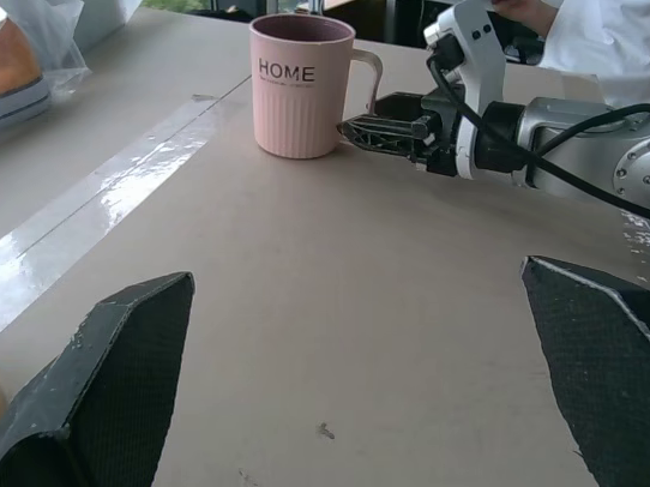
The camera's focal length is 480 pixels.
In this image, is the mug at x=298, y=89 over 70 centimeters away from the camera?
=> No
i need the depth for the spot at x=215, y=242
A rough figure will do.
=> 31 centimeters
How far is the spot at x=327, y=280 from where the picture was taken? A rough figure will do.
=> 29 centimeters
